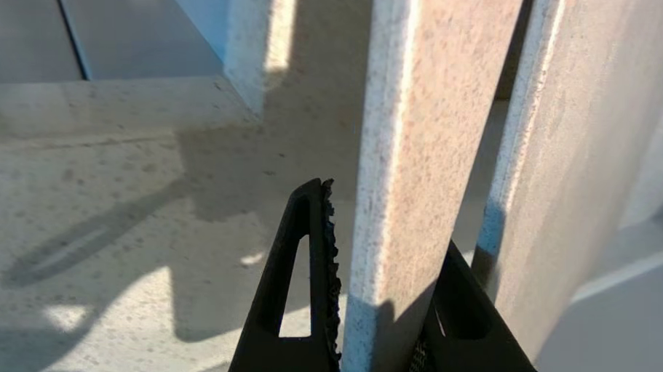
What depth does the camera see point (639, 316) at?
18.8 inches
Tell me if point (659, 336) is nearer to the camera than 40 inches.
Yes
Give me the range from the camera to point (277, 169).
8.3 inches
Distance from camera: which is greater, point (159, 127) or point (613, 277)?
Point (613, 277)
